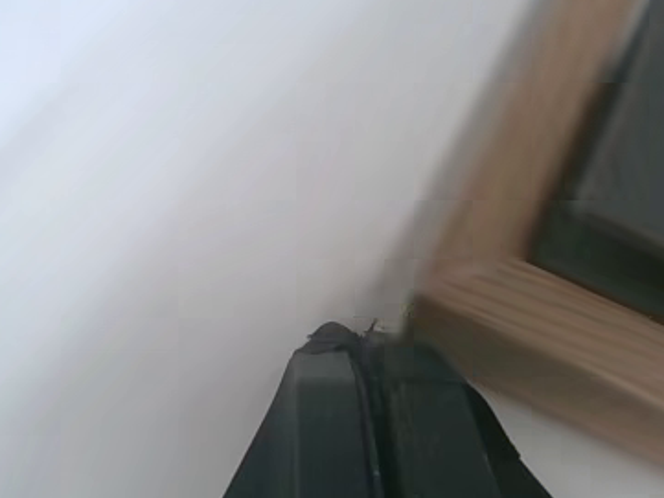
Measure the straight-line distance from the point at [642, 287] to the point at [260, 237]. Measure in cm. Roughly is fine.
6
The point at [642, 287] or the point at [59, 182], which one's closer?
point at [642, 287]
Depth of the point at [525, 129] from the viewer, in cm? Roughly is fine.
9
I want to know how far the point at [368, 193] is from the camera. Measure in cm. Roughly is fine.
12
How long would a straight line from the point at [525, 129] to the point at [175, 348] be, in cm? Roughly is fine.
6
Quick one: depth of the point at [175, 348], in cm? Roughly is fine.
10
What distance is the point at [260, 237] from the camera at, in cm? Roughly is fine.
11
